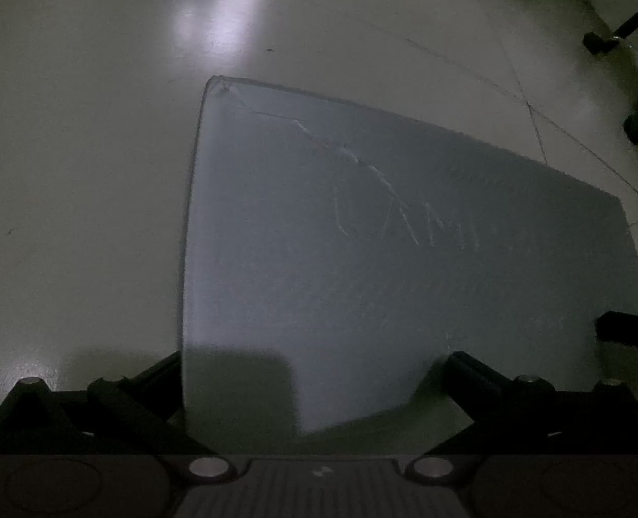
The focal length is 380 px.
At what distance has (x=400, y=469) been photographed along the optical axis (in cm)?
6.1

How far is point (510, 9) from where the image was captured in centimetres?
57.0

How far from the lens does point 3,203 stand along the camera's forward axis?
0.16 metres

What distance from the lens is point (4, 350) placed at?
0.457 ft

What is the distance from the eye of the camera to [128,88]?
21.3 centimetres
